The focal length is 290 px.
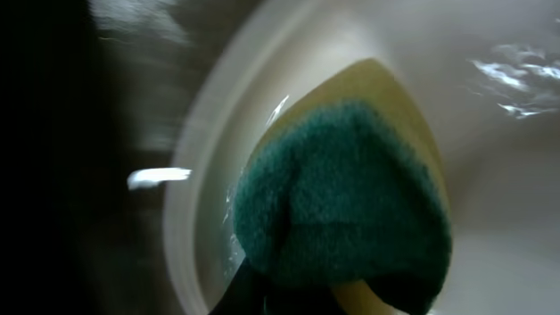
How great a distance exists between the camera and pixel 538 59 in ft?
0.232

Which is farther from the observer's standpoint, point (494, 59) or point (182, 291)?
point (182, 291)

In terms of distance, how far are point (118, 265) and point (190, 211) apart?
42 mm

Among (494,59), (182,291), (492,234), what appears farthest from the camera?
(182,291)

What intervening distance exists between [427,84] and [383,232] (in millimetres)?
43

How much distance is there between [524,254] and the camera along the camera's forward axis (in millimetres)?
100

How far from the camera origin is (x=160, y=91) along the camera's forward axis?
80 mm

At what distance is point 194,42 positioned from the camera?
0.241ft

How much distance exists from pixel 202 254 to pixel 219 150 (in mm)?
43

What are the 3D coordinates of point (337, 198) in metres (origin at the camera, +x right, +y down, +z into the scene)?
(0.016, 0.011, 0.079)

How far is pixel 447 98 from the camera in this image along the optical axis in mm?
78

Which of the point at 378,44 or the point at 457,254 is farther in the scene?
the point at 457,254

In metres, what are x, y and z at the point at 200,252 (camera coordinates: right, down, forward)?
(-0.030, 0.035, 0.107)

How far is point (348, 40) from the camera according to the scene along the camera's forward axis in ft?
0.260

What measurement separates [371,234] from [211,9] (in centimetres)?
7.2

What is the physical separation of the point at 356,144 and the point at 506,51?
0.140 ft

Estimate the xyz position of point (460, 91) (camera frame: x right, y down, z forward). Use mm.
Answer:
(48, -18, 76)

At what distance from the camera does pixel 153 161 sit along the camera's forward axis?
9.0 cm

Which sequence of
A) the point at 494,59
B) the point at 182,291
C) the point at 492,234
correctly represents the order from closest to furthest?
1. the point at 494,59
2. the point at 492,234
3. the point at 182,291

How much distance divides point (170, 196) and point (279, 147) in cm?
4.3

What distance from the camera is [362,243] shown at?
8.0cm

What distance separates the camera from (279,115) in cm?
8.6

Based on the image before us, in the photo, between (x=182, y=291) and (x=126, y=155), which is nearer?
(x=126, y=155)
